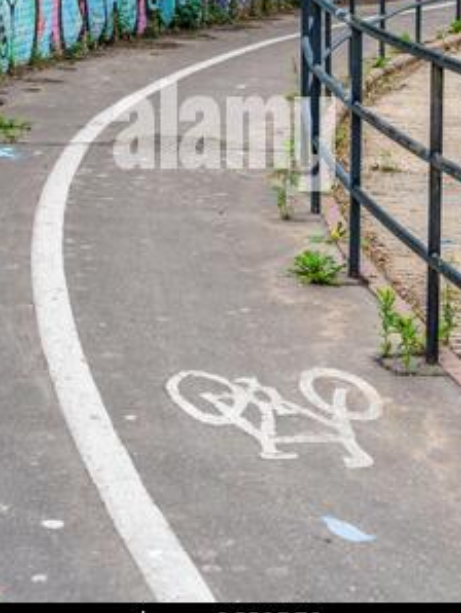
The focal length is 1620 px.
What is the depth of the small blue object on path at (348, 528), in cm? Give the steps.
Opposite edges: (322, 517), (372, 540)
True size ≈ 16.5 cm
Apparent size = √((372 - 322)² + (540 - 517)²) = 55 px
Distance = focal length · true size / apparent size = 1620 · 16.5 / 55 = 486.0 cm
